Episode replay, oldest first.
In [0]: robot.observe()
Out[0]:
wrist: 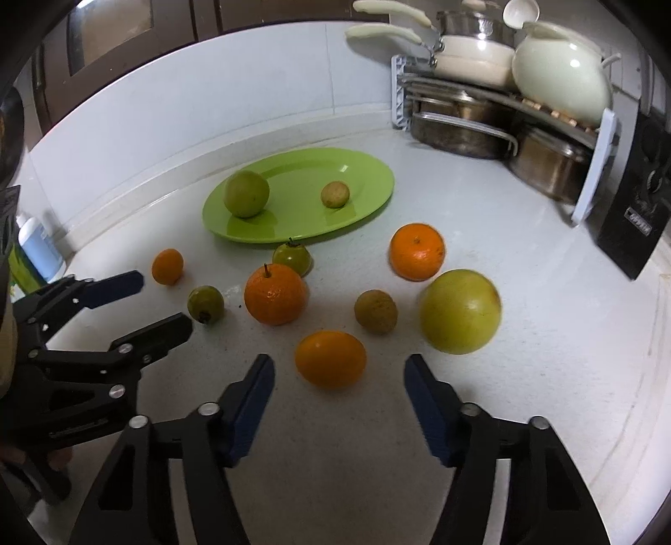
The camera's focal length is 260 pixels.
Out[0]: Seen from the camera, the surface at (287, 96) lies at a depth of thirty-five centimetres.
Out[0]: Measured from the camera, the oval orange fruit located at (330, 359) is twelve centimetres away.
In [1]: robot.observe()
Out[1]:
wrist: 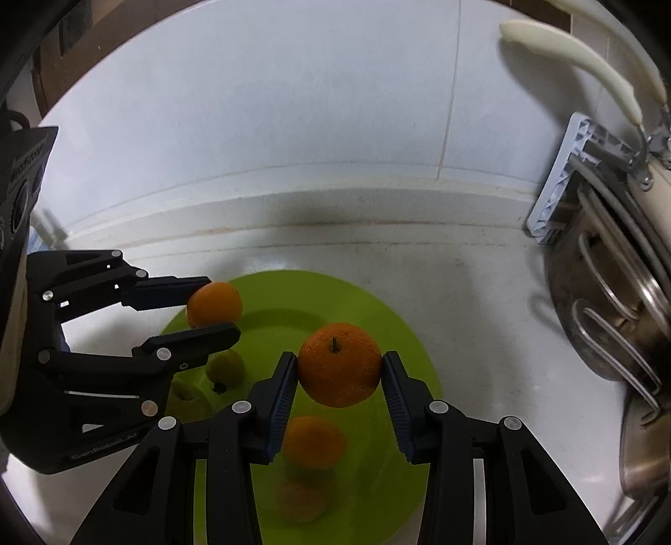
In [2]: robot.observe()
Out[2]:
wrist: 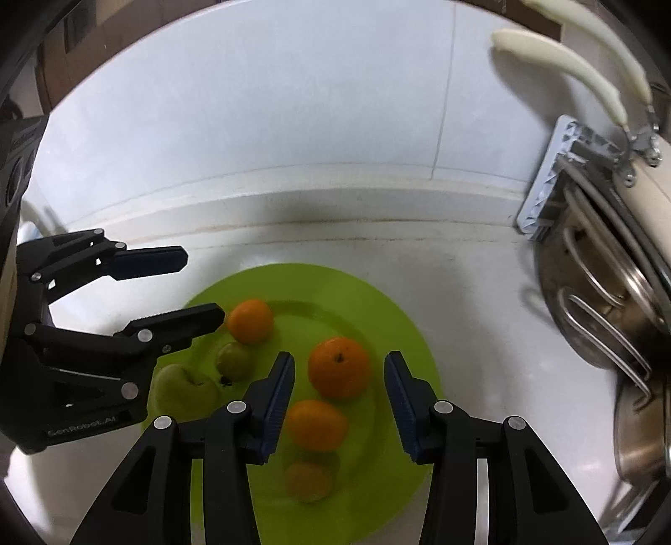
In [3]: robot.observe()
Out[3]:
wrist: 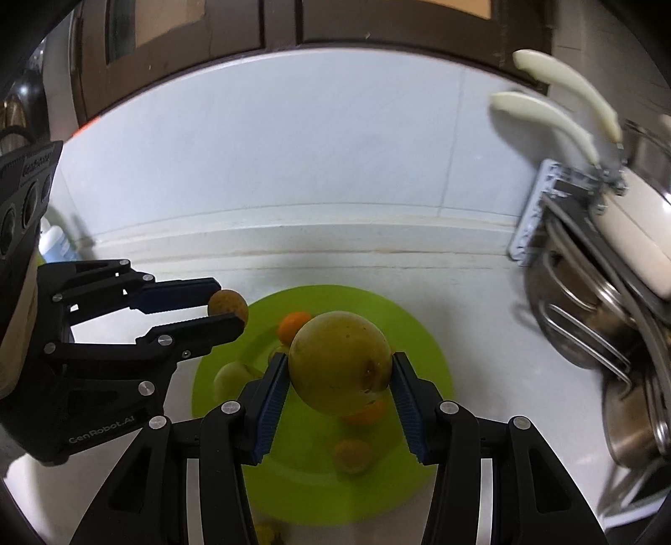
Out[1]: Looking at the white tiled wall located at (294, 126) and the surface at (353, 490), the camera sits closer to the surface at (353, 490).
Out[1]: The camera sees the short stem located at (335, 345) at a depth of eleven centimetres.
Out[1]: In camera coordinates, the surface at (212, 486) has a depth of four centimetres.
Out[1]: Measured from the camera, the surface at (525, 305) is twenty centimetres away.
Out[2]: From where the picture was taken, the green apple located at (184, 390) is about twelve centimetres away.
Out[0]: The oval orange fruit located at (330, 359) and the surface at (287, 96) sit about forty-four centimetres from each other.
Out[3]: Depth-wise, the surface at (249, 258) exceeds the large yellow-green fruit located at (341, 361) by twenty-three centimetres.
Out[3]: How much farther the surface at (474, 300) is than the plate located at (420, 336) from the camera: five centimetres.
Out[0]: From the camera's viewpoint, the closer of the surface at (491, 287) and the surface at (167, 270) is the surface at (491, 287).
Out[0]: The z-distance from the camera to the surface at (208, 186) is thirty-five centimetres.
